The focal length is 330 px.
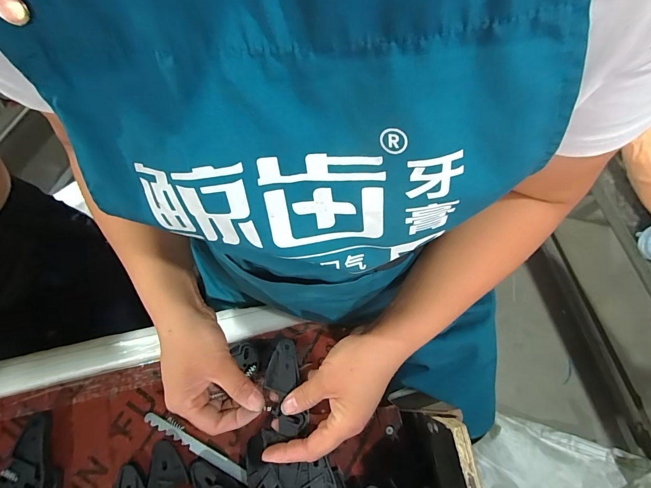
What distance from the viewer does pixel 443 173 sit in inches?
6.69

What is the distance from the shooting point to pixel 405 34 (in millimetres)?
132

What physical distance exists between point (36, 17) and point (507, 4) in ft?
0.631

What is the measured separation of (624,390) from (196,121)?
4.295 feet

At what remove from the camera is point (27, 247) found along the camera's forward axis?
0.573 meters

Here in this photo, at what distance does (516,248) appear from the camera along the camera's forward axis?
0.954ft

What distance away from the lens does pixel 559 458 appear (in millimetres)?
928

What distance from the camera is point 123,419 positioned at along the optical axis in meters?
0.392

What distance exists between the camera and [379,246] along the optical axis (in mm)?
213

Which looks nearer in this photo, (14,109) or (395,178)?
(395,178)

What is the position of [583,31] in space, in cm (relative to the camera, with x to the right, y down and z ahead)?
(9.8, -8.0, 13.1)

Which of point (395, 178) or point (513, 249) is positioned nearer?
point (395, 178)

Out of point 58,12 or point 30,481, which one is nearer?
point 58,12

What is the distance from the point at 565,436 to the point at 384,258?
3.776ft

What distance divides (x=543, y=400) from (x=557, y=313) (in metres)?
0.290

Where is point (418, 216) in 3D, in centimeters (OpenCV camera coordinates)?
(5.2, -1.5, 19.0)

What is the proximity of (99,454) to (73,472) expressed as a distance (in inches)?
1.31

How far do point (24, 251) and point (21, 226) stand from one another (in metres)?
0.043

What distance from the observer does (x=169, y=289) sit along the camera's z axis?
0.303 meters

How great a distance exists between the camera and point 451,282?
0.281m

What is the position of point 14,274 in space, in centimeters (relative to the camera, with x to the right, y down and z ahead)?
(-50.8, 5.1, 55.2)

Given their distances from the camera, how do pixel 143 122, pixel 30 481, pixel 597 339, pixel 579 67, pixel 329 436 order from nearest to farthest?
pixel 579 67 < pixel 143 122 < pixel 329 436 < pixel 30 481 < pixel 597 339

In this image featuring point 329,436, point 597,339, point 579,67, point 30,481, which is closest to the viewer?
point 579,67
